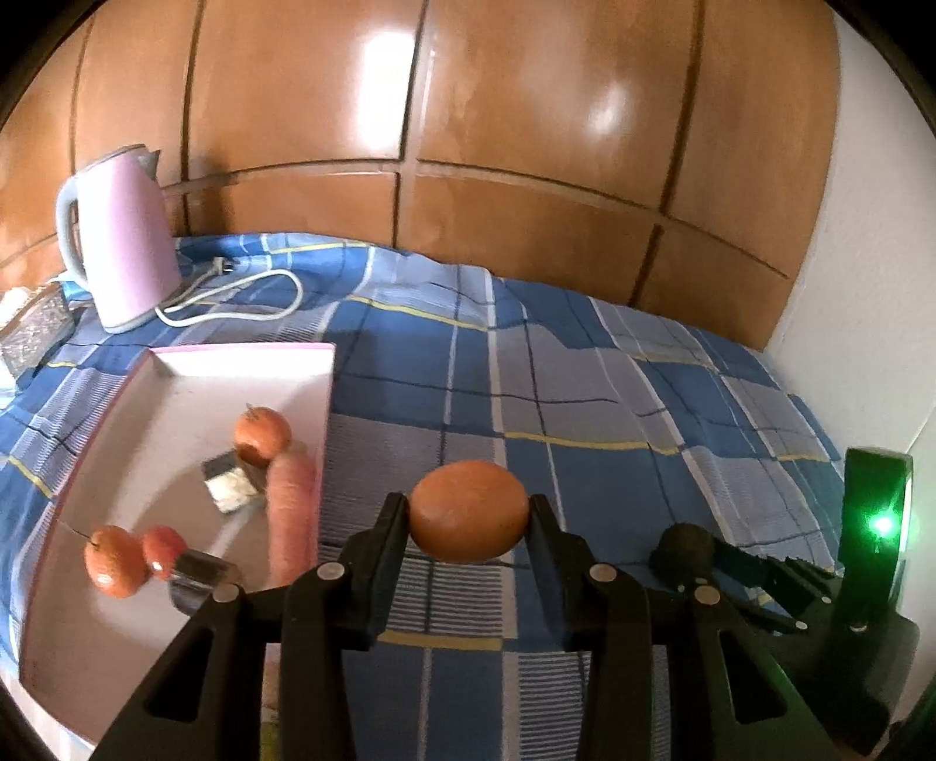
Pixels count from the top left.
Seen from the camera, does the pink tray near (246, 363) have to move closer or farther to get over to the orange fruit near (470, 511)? Closer.
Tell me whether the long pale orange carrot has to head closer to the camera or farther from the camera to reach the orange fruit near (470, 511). Closer.
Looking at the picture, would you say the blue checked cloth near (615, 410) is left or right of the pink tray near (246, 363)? Right.
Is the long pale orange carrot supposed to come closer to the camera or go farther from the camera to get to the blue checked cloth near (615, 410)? Farther.
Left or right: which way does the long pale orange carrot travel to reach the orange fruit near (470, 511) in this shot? Right.
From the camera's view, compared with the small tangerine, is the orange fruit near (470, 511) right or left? Right.
